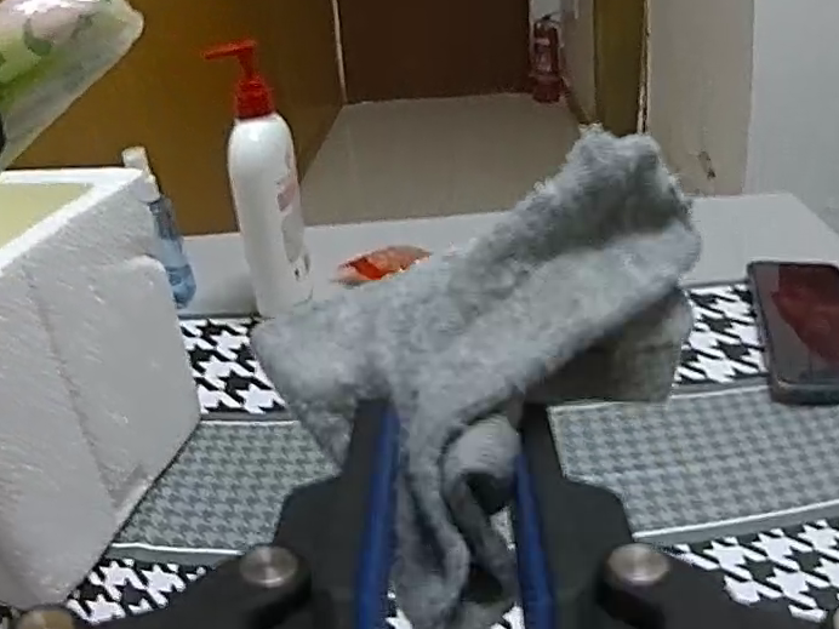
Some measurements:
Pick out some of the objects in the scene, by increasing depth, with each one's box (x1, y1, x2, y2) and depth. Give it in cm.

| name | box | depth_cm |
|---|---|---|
| white pump bottle | [205, 40, 313, 316] | 49.2 |
| orange snack packet | [335, 245, 429, 286] | 56.2 |
| red fire extinguisher | [530, 15, 564, 103] | 382.8 |

